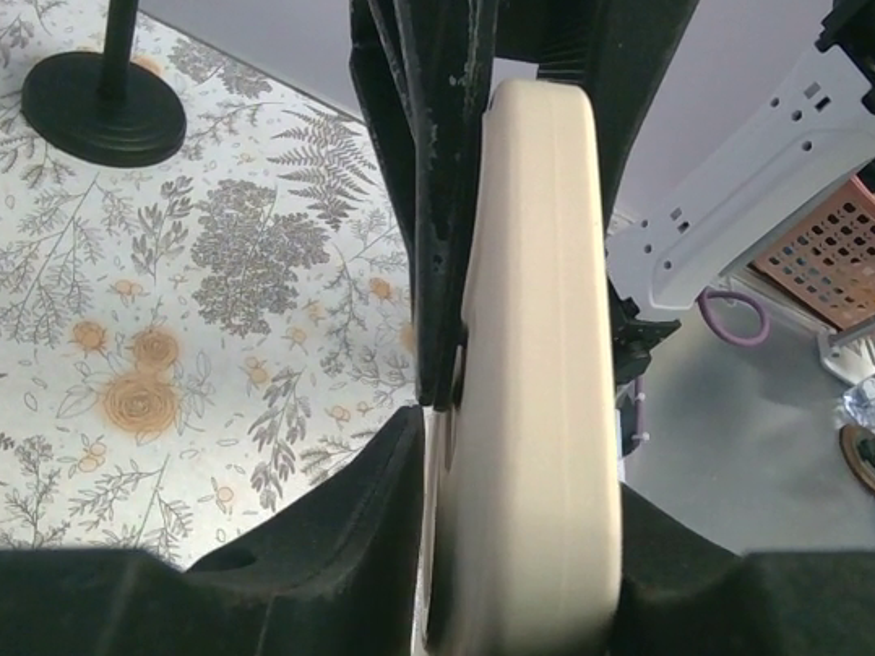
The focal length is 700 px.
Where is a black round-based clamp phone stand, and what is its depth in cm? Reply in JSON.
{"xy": [101, 109], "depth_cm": 52.4}
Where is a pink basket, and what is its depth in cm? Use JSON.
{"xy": [848, 255], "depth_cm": 86.6}
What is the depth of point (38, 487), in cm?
37.5
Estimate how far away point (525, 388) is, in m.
0.066
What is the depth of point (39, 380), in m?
0.407
